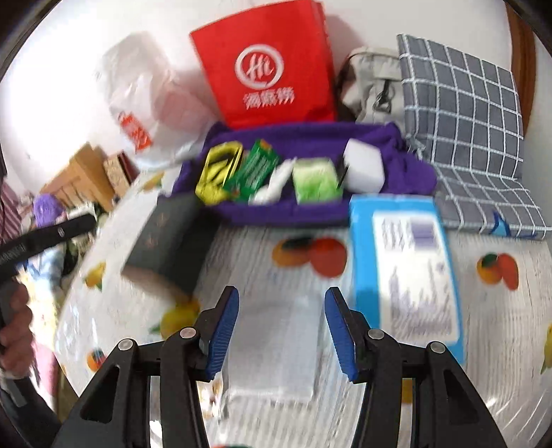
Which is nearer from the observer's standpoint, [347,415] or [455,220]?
[347,415]

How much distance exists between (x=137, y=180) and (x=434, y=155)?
25.47 inches

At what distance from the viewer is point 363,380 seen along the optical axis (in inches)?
2.28

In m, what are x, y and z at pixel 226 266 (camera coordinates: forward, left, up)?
(0.251, 0.059, -0.051)

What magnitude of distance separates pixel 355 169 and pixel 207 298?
8.98 inches

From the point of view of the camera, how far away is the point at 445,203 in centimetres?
20.0

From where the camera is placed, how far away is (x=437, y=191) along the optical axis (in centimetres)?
21.3

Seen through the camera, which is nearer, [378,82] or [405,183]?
[405,183]

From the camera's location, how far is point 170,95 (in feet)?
1.104

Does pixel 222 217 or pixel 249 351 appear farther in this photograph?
pixel 222 217

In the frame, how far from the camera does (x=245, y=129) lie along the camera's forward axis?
0.397 m

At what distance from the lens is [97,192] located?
72.1cm

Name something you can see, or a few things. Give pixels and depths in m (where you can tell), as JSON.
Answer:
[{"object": "clear flat packet", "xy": [277, 353]}, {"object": "yellow pouch", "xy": [216, 169], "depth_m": 0.327}, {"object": "green packet", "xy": [253, 169], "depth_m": 0.315}, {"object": "green sponge", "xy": [316, 180], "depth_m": 0.267}, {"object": "dark green box", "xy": [164, 240], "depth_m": 0.214}, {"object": "white foam block", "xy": [363, 166], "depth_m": 0.246}]

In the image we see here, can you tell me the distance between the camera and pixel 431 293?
4.79 inches

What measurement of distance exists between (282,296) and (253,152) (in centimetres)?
22.1

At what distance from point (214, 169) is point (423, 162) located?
1.003ft

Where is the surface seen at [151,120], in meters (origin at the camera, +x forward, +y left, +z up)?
(0.332, 0.239, 0.202)

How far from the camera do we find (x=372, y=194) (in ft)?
0.804
